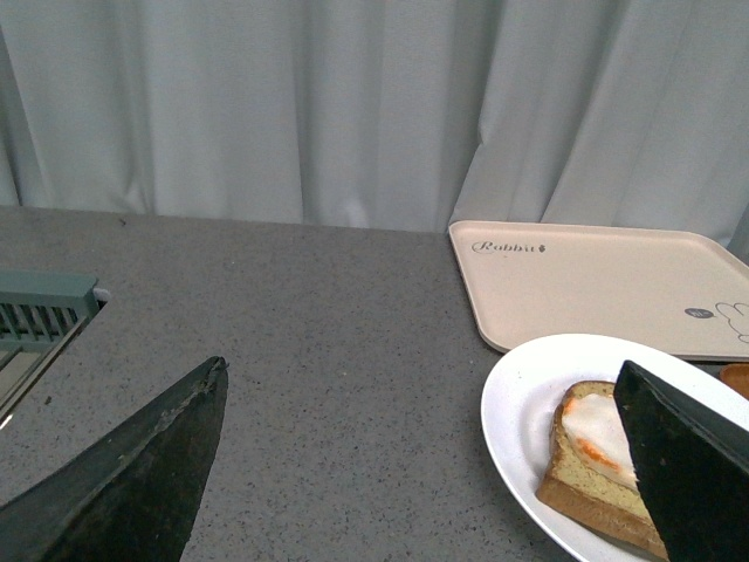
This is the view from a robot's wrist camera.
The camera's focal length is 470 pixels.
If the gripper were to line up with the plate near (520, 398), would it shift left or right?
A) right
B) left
A)
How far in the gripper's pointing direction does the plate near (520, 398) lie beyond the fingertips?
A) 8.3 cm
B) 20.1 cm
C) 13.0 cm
B)
